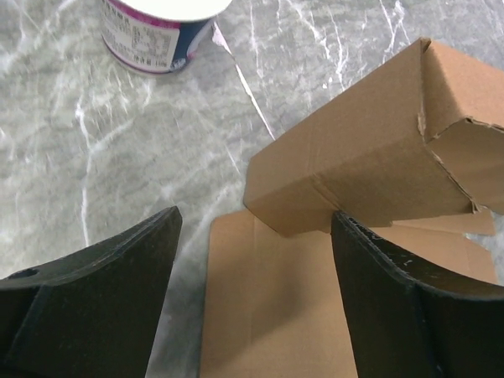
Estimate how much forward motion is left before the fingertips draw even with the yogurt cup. roughly 6.8 cm
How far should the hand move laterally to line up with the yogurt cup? left: 4.5 cm
